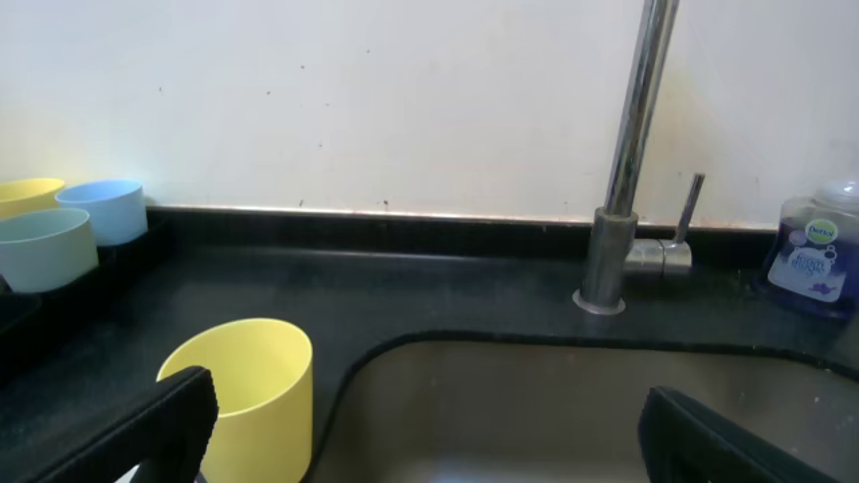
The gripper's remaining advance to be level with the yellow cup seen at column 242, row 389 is 123 millimetres.
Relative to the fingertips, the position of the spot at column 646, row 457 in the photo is lower.
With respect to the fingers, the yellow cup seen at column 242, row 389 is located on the left.
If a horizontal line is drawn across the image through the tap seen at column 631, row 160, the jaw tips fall below it.
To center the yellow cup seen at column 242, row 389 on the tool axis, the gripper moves 116 millimetres left and 129 millimetres down.
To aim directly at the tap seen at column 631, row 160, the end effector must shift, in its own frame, down.
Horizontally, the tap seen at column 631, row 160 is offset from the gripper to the right.
